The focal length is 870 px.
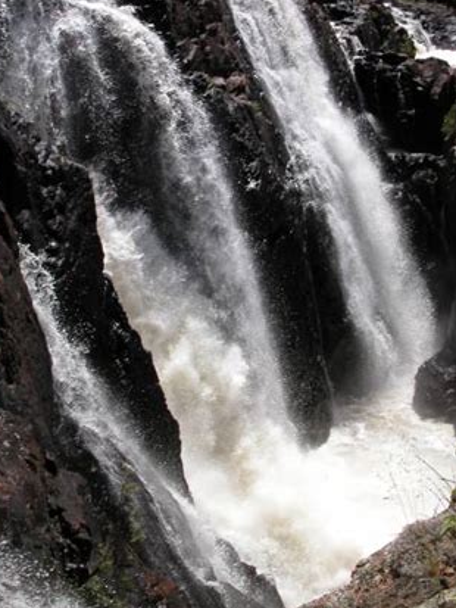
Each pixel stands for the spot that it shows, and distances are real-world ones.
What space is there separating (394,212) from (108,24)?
23.7 feet

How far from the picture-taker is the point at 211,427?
41.8 ft

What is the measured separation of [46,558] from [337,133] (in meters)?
13.6

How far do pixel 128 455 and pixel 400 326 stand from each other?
922 centimetres

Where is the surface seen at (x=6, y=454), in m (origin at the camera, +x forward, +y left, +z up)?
(6.54, 1.63, -1.10)

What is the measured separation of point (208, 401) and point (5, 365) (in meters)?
5.85

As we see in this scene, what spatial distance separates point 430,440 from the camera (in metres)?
14.5

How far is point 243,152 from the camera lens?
14.6 m

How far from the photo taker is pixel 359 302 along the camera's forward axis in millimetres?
16666

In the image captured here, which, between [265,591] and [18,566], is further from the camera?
[265,591]

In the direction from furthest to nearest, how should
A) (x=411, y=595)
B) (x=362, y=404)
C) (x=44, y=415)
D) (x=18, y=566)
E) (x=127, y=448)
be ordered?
(x=362, y=404)
(x=127, y=448)
(x=44, y=415)
(x=18, y=566)
(x=411, y=595)

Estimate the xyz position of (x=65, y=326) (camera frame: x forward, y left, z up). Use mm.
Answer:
(9676, 1793, -241)

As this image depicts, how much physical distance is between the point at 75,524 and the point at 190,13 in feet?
36.3

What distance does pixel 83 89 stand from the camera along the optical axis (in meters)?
13.6

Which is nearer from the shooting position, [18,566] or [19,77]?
[18,566]

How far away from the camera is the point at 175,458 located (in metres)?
10.9

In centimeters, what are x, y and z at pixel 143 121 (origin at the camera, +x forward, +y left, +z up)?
(1382, 135, 291)

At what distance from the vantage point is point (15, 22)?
13677 mm

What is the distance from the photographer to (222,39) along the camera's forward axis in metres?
15.7

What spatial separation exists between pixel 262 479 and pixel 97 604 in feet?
21.7

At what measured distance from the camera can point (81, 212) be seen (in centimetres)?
1026

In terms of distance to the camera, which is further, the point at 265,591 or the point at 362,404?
the point at 362,404

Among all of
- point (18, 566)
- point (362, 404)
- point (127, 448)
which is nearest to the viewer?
point (18, 566)
